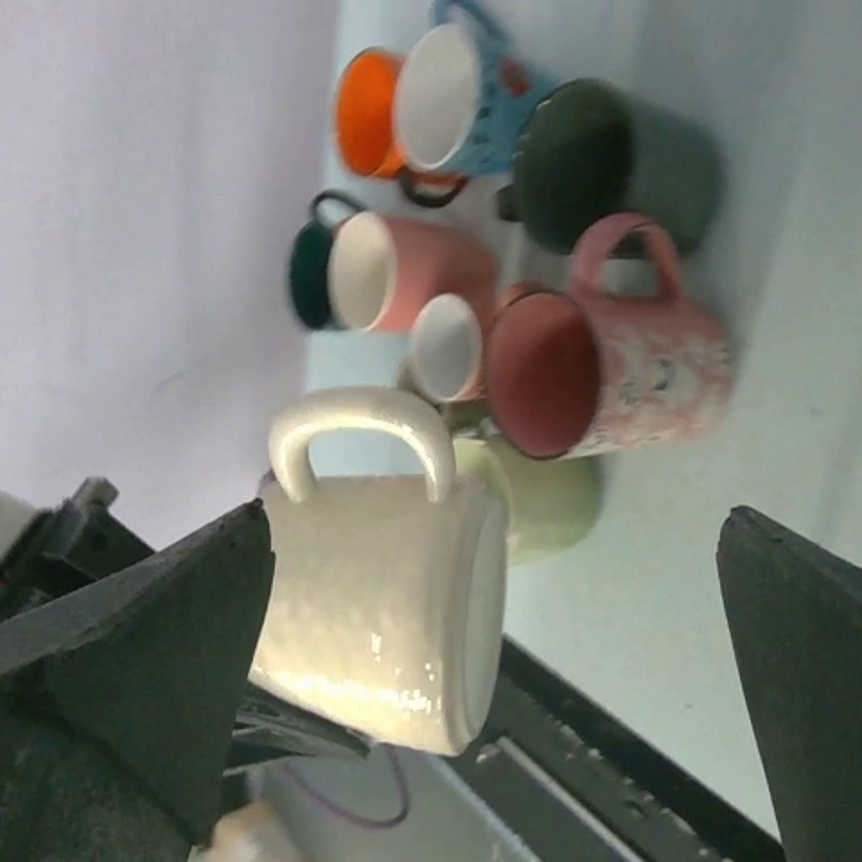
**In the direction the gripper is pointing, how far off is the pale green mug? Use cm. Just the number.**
19.5

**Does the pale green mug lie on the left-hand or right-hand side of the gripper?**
right

